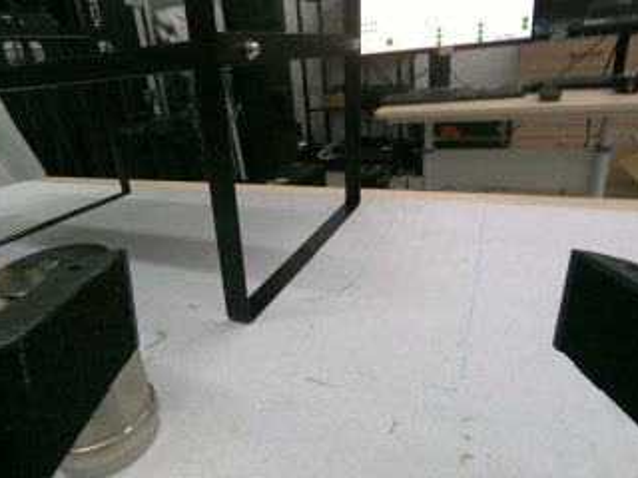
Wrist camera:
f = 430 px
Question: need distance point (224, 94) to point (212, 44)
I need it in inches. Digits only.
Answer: 0.9

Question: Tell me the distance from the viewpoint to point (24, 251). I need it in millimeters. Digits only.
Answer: 375

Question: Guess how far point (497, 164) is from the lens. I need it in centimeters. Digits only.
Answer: 163.8

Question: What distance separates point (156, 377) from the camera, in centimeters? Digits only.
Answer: 20.6

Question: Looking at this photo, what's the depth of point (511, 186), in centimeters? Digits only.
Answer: 165.3

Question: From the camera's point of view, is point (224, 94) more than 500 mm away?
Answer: no

